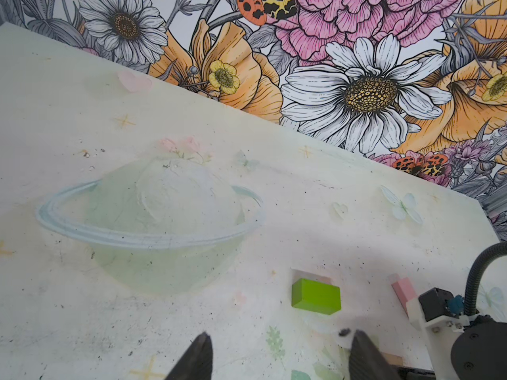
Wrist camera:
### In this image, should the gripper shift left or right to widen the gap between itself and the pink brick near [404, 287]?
left

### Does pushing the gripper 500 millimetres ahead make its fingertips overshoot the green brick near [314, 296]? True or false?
True

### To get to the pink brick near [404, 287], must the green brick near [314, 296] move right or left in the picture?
right

